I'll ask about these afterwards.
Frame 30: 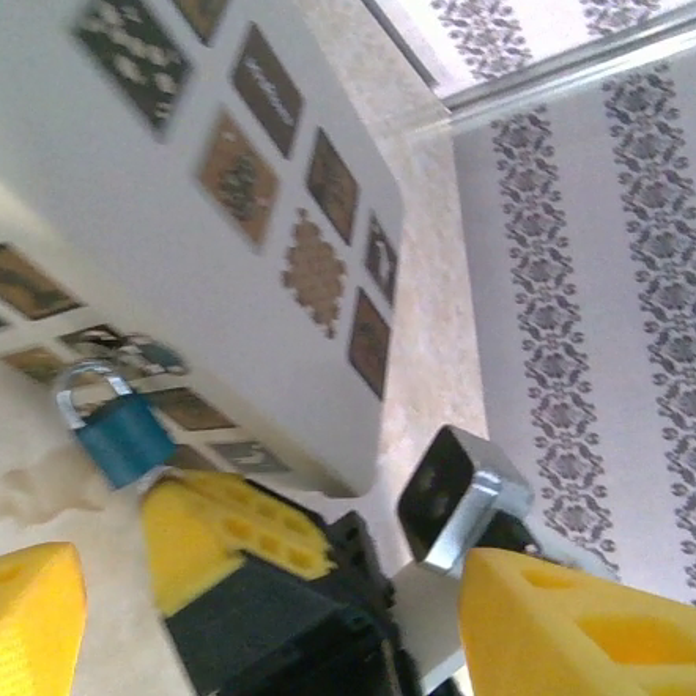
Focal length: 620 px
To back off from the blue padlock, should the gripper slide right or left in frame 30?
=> right
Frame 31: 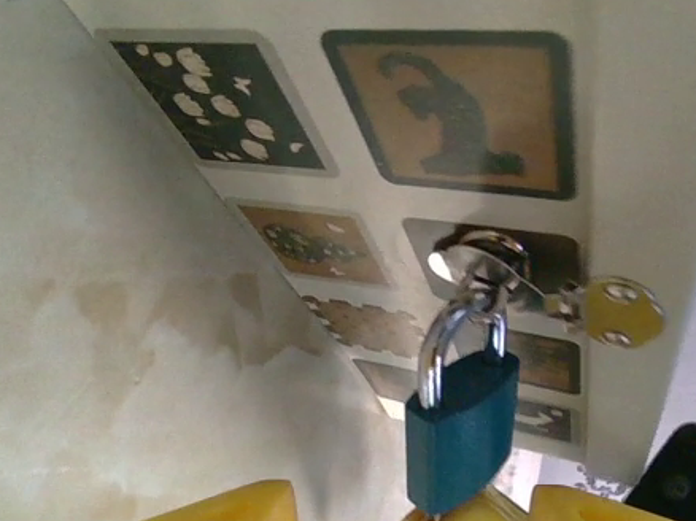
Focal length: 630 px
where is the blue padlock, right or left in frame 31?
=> right
